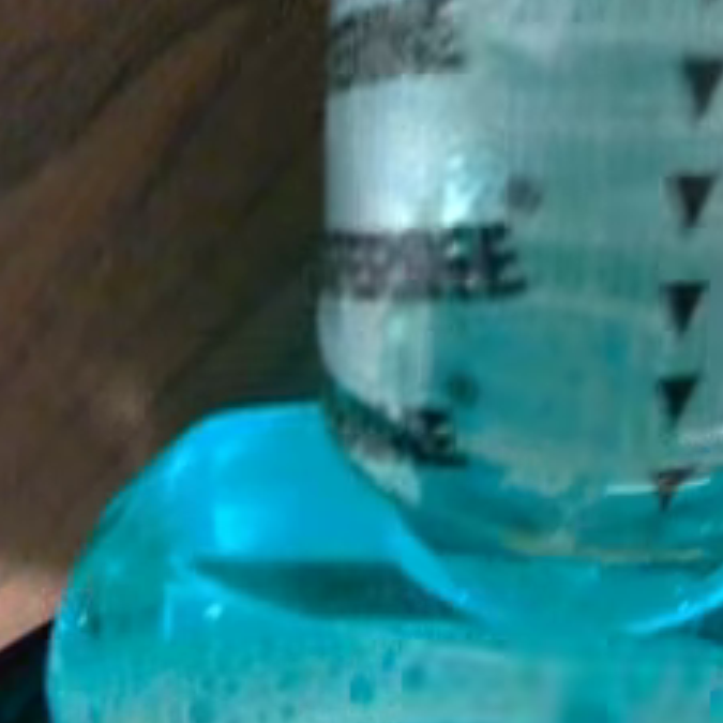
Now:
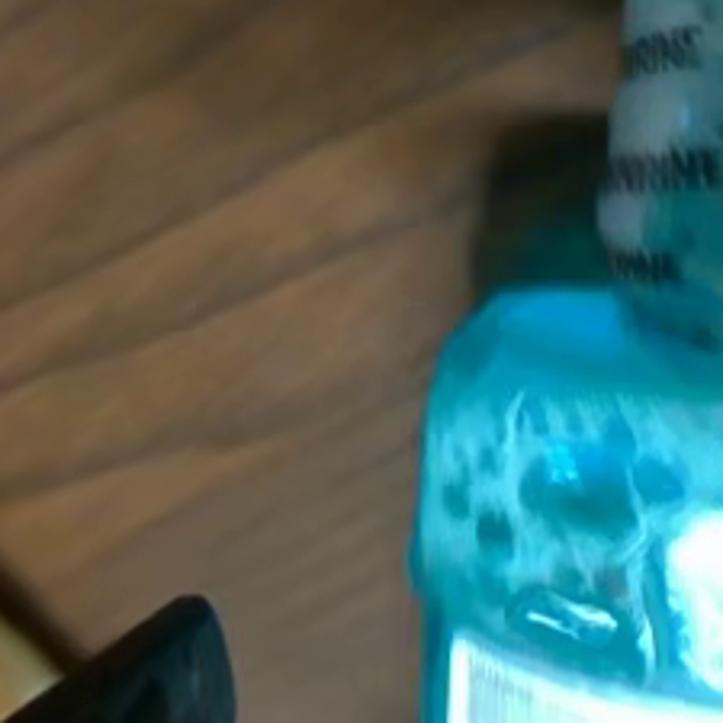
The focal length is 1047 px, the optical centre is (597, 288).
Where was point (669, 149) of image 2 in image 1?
moved
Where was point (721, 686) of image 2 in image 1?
out of view
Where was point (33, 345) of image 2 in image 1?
out of view
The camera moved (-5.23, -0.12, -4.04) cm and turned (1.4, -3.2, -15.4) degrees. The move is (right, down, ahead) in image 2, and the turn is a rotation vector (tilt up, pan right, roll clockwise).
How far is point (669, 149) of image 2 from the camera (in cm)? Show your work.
Match in image 1: it moved, so can't triangulate
Estimated depth ≈ 10.3 cm
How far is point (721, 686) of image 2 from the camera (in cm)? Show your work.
Match in image 1: out of view, so can't triangulate
Estimated depth ≈ 11.1 cm
